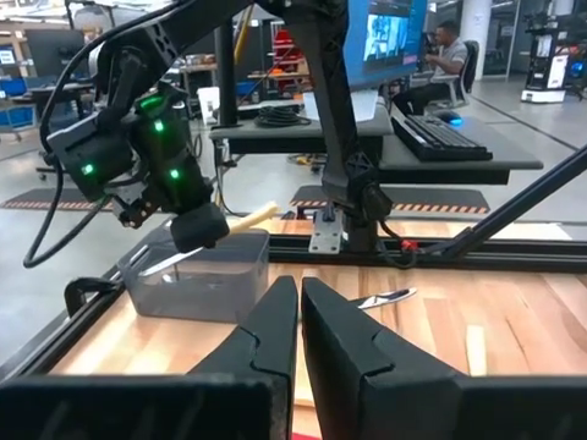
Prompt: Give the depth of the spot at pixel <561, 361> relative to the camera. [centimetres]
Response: 44.9

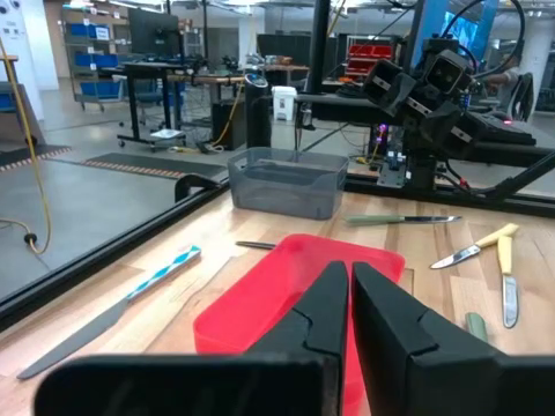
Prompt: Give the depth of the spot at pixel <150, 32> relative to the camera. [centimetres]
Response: 424.3

